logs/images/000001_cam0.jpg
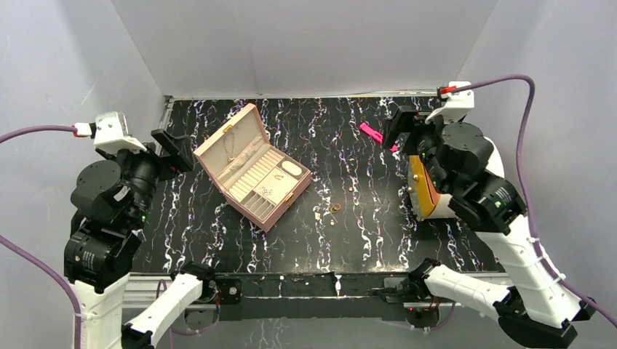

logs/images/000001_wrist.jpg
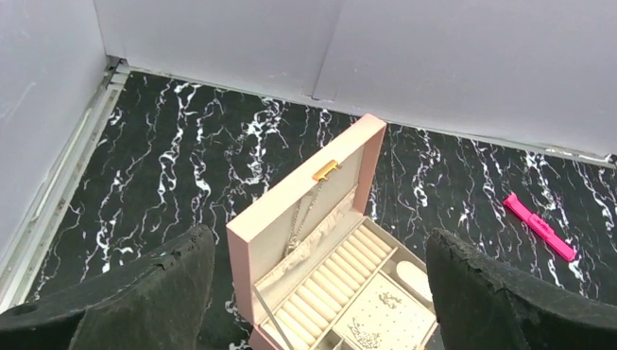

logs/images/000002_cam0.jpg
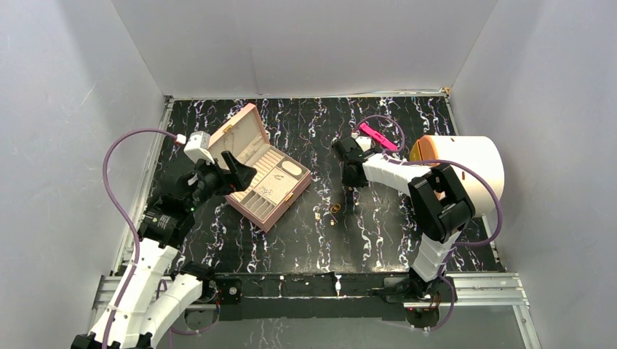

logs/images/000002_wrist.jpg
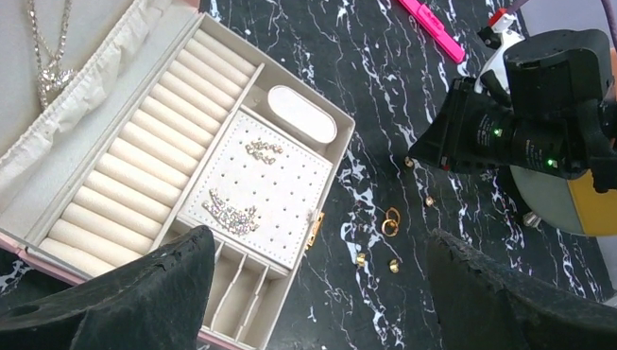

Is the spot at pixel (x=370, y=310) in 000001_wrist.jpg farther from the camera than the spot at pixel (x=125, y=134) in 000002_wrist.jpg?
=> yes
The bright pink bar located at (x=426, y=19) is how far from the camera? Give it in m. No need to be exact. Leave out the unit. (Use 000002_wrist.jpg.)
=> 0.61
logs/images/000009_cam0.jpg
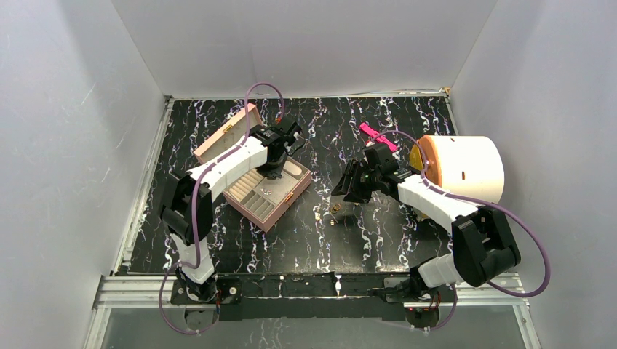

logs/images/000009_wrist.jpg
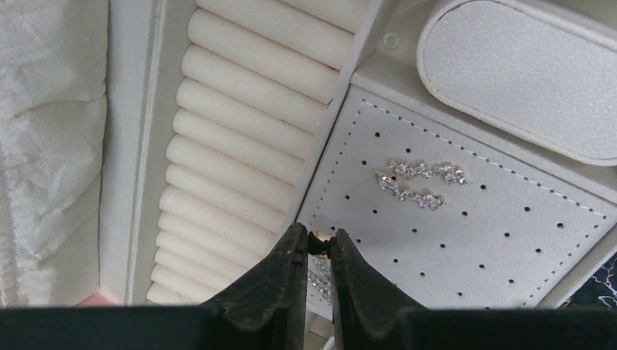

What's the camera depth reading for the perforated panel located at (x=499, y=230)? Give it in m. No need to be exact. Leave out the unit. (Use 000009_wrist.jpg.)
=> 0.14
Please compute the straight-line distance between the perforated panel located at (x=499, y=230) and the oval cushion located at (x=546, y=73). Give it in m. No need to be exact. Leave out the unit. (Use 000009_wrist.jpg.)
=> 0.06
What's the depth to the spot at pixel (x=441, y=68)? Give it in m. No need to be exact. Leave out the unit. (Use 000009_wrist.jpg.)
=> 0.11
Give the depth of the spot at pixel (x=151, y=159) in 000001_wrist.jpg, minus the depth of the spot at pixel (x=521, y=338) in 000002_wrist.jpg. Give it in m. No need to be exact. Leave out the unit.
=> 0.60
